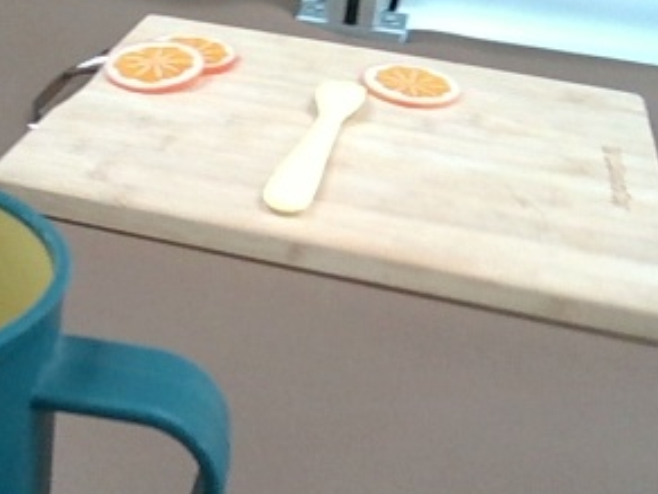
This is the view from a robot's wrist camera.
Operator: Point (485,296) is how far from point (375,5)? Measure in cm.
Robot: approximately 31.5 cm
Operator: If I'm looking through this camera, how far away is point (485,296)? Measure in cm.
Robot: approximately 39.5 cm
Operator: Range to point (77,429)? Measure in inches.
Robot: approximately 12.1 in
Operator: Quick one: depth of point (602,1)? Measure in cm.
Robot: approximately 81.4 cm
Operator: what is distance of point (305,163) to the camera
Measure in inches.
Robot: approximately 17.4 in
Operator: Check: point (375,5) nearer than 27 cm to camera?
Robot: no
